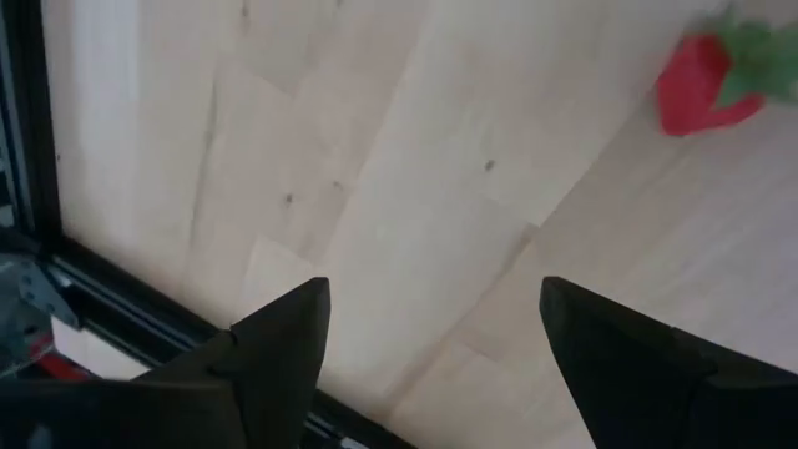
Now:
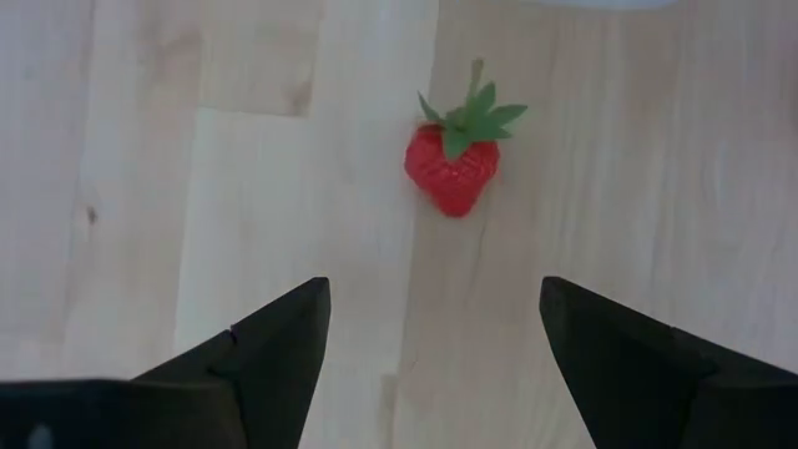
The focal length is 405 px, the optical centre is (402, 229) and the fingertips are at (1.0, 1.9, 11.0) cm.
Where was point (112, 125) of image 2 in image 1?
out of view
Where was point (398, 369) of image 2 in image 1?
[543, 224]
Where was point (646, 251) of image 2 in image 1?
out of view
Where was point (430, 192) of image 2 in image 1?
[661, 111]
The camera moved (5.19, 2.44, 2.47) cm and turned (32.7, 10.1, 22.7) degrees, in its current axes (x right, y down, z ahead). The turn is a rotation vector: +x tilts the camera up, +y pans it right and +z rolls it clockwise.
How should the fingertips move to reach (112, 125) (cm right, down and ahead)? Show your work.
Match in image 1: out of view, so can't triangulate
Estimated depth ≈ 16.6 cm
Right of the camera = (x - centre x) * depth / focal length = (112 - 402) * 16.6 / 405 = -11.9 cm
Down from the camera = (y - centre y) * depth / focal length = (125 - 229) * 16.6 / 405 = -4.3 cm
Offset = (right, down, depth) - fingertips = (-11.9, -4.3, 16.6) - (1.0, 1.9, 11.0) = (-12.9, -6.2, 5.6) cm
If I closed now, would that point be between the fingertips? no
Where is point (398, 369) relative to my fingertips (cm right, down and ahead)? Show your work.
Match in image 1: (543, 224)
Lens distortion: small
Without the rotation = (543, 224) rotated by (-32.7, -10.1, -22.7) degrees = (515, 420)
Disparity in x = 515 - 398 = 117 px
Pixels from centre = 515 - 402 = 113 px
Depth = (focal length * move right - pixels from centre * move ahead) / disparity = (405 * 5.19 - 113 * 2.47) / 117 = (2101.95 - 279.11) / 117 = 1822.84 / 117 = 15.6 cm
Right of the camera = (x - centre x) * depth / focal length = (398 - 402) * 15.6 / 405 = -0.2 cm
Down from the camera = (y - centre y) * depth / focal length = (369 - 229) * 15.6 / 405 = 5.4 cm
Offset = (right, down, depth) - fingertips = (-0.2, 5.4, 15.6) - (1.0, 1.9, 11.0) = (-1.2, 3.5, 4.6) cm
If I closed now, would that point be between the fingertips? no
